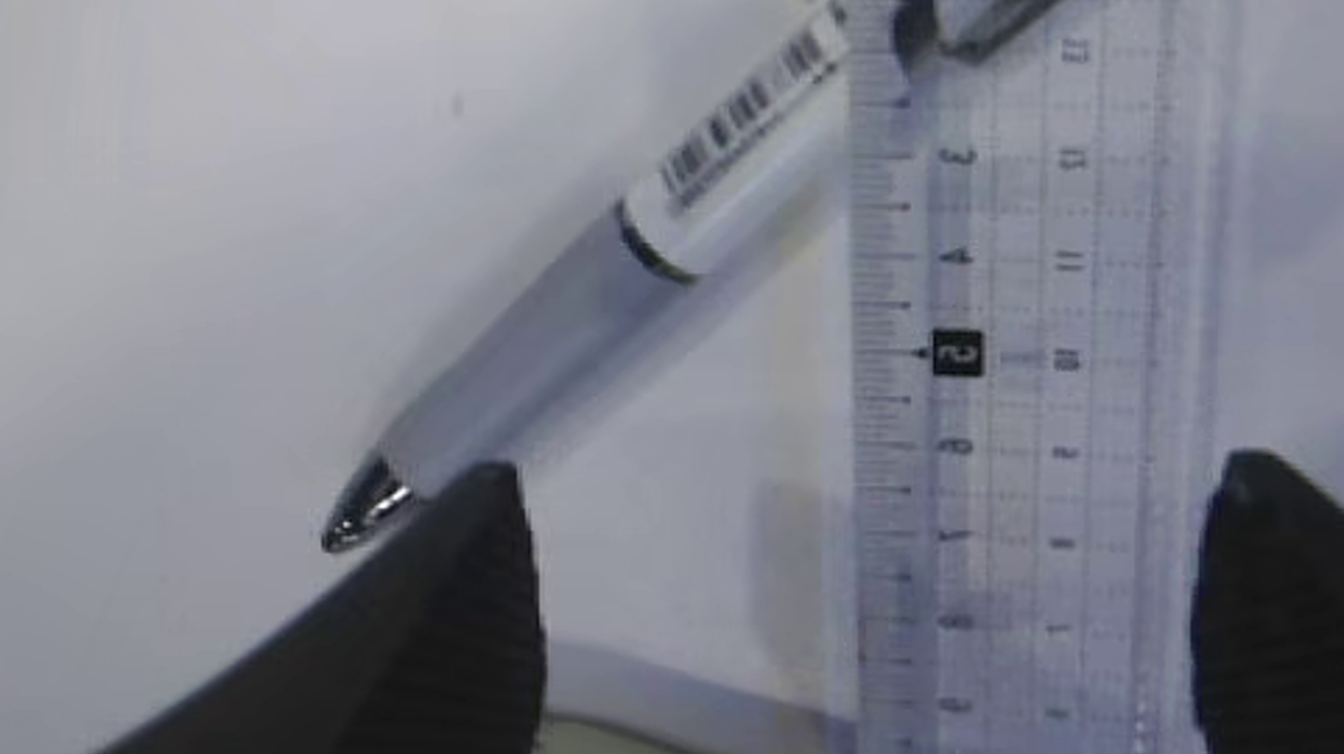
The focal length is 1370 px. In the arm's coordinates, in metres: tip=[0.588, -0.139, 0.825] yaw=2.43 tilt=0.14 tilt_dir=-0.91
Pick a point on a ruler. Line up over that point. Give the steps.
Ruler: pixel (1038, 185)
Going straight down, the gripper lands at: (880, 383)
Offset right in the image ≈ 0.015 m
Offset up in the image ≈ 0.019 m
Image right, in the arm's axes = (cos(yaw), sin(yaw)) = (cos(2.43), sin(2.43)) = (-0.757, 0.653)
Image up, in the arm's axes = (-sin(yaw), cos(yaw)) = (-0.653, -0.757)
Move = offset right × image right + offset up × image up = 0.015 × (-0.757, 0.653) + 0.019 × (-0.653, -0.757) = (-0.024, -0.005) m
Goal = tip + move = (0.588, -0.139) + (-0.024, -0.005) = (0.564, -0.144) m
Distance to move = √((-0.024)² + (-0.005)²) = 0.025 m
Lined up before moving (within 0.02 m)? 0.025 ≥ 0.02, so no
